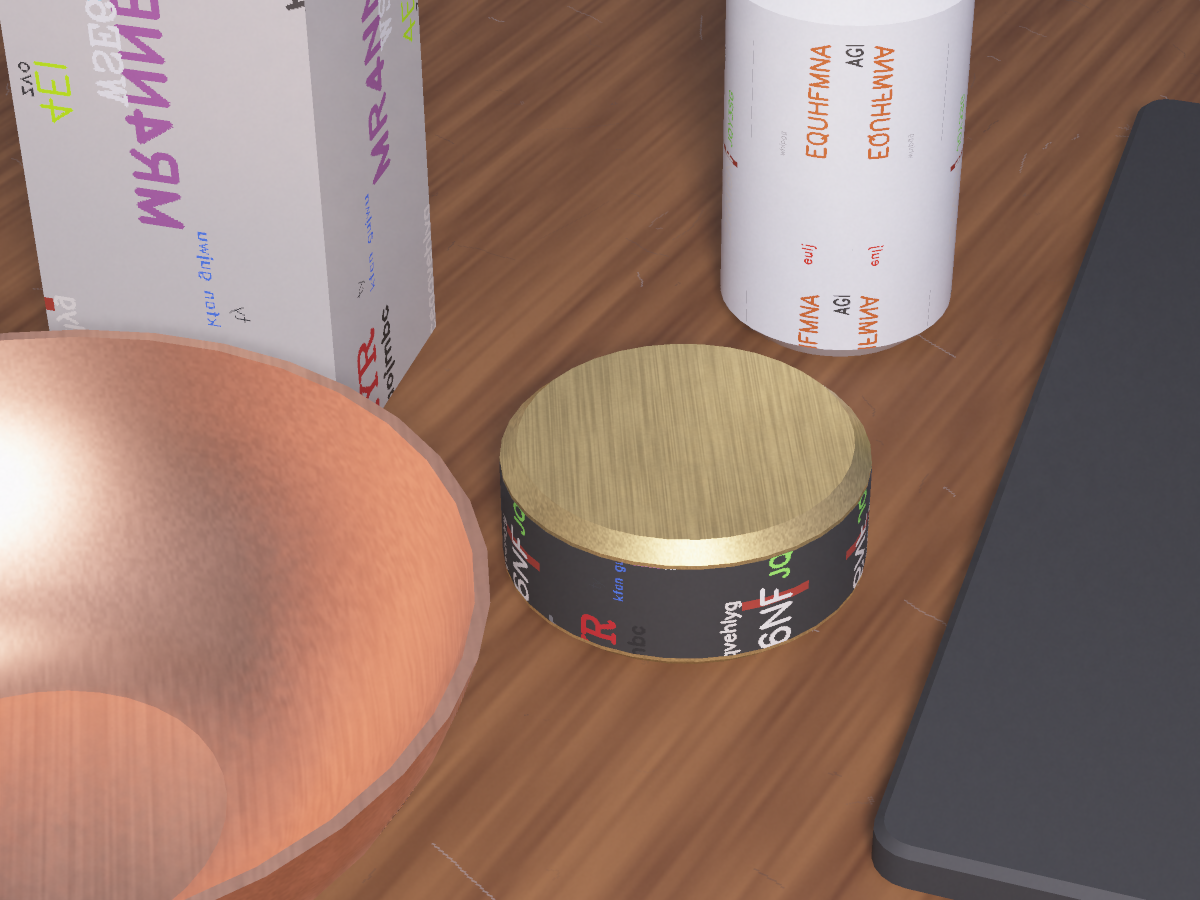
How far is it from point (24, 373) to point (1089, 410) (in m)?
0.256

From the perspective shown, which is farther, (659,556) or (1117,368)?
(1117,368)

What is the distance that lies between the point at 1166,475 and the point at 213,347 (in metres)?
0.226

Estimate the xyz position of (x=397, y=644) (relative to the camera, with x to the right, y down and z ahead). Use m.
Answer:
(-0.042, 0.040, 0.541)

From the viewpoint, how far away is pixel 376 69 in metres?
0.619

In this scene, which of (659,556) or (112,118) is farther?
(112,118)

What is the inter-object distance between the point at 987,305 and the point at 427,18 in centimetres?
23.8

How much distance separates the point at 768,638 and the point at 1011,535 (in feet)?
0.214

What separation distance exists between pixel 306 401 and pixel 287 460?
15 millimetres

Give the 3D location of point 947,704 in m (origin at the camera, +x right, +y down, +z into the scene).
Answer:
(0.074, 0.054, 0.552)

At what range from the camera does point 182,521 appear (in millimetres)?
583

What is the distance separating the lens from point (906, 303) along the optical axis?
67.1 cm

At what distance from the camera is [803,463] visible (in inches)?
23.00

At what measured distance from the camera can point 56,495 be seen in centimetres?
58.7

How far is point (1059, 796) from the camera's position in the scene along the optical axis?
0.529m

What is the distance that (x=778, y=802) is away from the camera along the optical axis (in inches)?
21.49

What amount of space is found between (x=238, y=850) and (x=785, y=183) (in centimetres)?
22.6

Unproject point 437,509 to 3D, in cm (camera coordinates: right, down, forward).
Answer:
(-3.3, 1.2, 53.7)

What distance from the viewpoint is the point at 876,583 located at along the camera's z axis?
605 millimetres

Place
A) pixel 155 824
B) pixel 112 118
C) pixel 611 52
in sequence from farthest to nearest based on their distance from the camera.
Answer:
pixel 611 52 > pixel 112 118 > pixel 155 824

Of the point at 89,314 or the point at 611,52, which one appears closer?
the point at 89,314

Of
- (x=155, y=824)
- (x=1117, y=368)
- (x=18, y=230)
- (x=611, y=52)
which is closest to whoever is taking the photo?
(x=155, y=824)

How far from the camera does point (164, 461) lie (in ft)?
1.919
